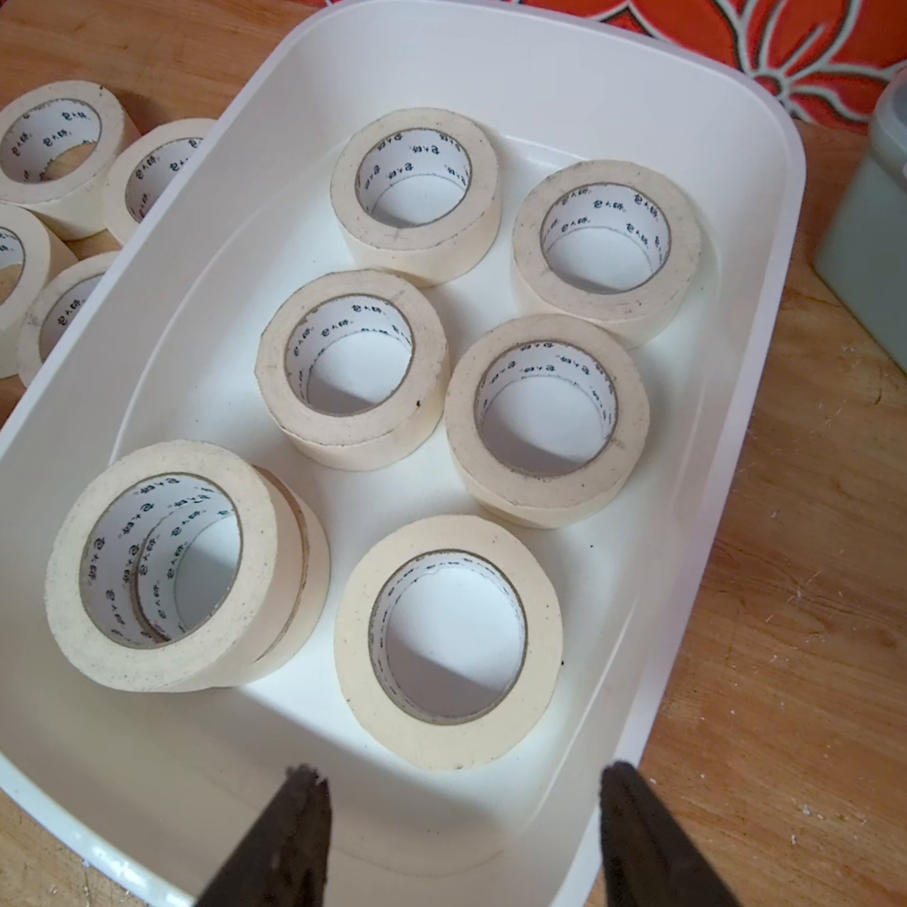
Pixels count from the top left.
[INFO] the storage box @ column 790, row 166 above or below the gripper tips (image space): above
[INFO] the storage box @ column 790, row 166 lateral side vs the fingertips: right
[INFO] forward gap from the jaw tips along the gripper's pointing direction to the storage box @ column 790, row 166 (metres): 0.270
